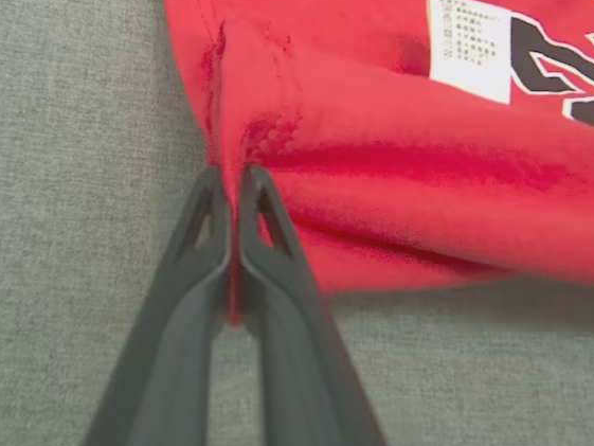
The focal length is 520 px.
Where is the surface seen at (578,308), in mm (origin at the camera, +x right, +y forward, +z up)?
(94, 193, -28)

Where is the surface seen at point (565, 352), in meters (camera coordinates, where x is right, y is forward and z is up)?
(0.086, 0.187, -0.041)

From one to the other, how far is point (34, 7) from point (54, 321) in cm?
10.4

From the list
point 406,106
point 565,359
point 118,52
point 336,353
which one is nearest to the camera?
point 336,353

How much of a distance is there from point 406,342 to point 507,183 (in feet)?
0.182

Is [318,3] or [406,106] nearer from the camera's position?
[406,106]

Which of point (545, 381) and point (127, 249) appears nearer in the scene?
point (127, 249)

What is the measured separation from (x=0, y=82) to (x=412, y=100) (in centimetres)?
12.1

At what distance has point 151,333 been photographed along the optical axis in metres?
0.069

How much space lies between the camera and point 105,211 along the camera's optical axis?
14.5 cm

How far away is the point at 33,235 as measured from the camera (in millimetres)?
136

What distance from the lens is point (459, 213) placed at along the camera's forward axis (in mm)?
147

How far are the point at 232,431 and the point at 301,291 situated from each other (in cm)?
8.0

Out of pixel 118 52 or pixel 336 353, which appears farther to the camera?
pixel 118 52

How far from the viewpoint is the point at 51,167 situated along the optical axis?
0.143 meters

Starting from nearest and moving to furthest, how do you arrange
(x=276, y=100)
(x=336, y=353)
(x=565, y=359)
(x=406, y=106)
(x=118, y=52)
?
(x=336, y=353) → (x=276, y=100) → (x=406, y=106) → (x=118, y=52) → (x=565, y=359)

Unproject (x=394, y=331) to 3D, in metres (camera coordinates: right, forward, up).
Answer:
(0.029, 0.168, -0.032)

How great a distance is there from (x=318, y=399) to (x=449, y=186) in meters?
0.098

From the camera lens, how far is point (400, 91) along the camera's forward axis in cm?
14.0

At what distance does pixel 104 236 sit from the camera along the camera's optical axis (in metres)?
0.143

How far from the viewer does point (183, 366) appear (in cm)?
6.7

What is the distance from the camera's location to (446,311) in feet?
0.575
